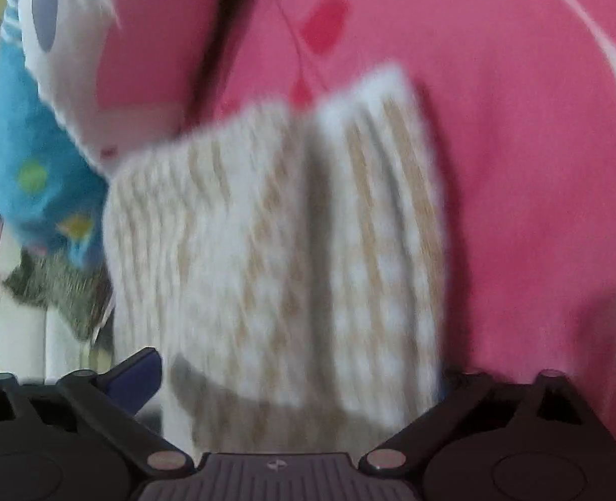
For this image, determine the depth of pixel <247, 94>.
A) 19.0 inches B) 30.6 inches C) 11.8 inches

C)

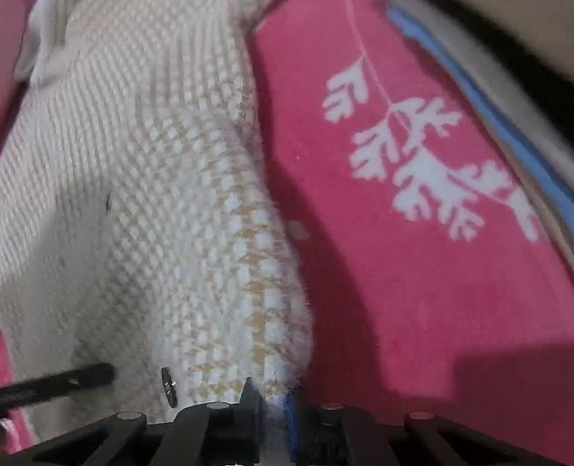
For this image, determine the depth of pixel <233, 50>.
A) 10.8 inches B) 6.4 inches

A)

